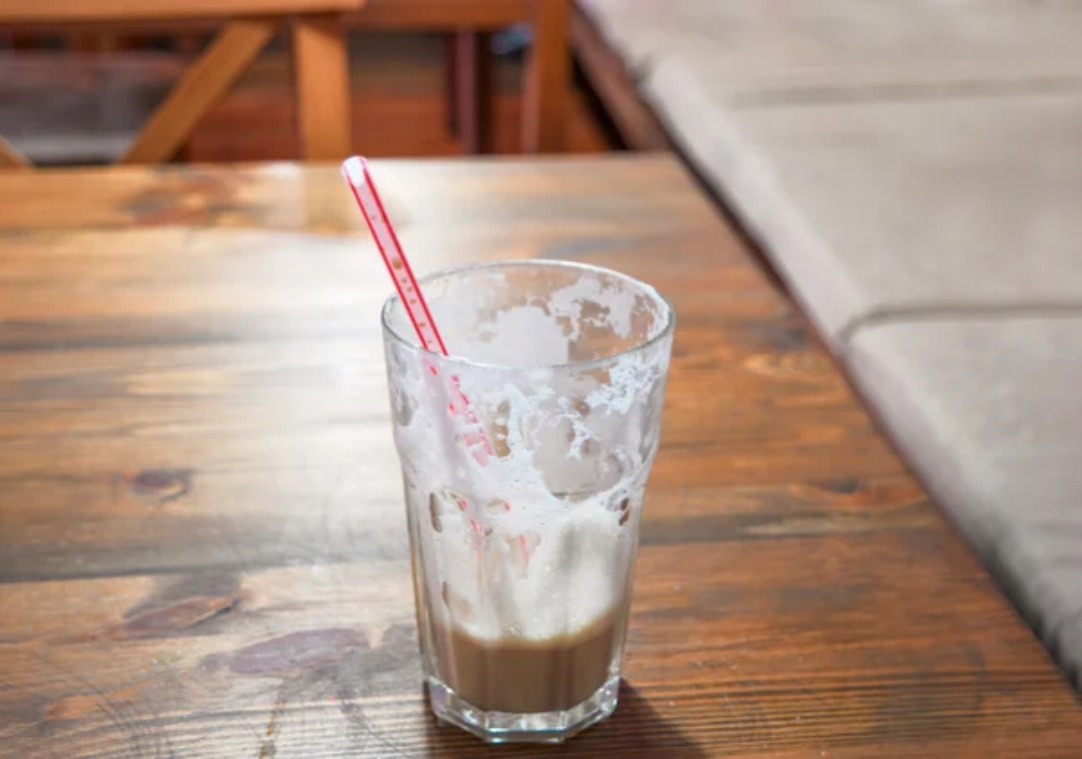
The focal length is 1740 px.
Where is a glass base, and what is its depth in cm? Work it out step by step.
Location: (523, 722)
Endpoints: (433, 713), (612, 713)
Apparent span = 612 − 433 = 179 px
Real span ≈ 5.7 cm
Distance from the camera = focal length × real span / apparent span = 1740 × 5.7 / 179 = 55.4 cm
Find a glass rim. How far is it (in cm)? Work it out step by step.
Location: (540, 265)
Endpoints: (381, 316), (673, 312)
Apparent span = √((673 − 381)² + (316 − 312)²) = 292 px
Real span ≈ 9.0 cm
Distance from the camera = focal length × real span / apparent span = 1740 × 9.0 / 292 = 53.6 cm
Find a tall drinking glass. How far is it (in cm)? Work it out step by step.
Location: (527, 485)
Endpoints: (516, 738), (538, 262)
Apparent span = √((538 − 516)² + (738 − 262)²) = 477 px
Real span ≈ 14.9 cm
Distance from the camera = focal length × real span / apparent span = 1740 × 14.9 / 477 = 54.4 cm
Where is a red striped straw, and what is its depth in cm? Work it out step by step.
Location: (415, 307)
Endpoints: (350, 159), (527, 559)
Apparent span = √((527 − 350)² + (559 − 159)²) = 437 px
Real span ≈ 12.9 cm
Distance from the camera = focal length × real span / apparent span = 1740 × 12.9 / 437 = 51.4 cm
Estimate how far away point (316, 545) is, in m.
0.647
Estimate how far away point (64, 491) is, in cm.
67.5
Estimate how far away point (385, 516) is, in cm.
66.6
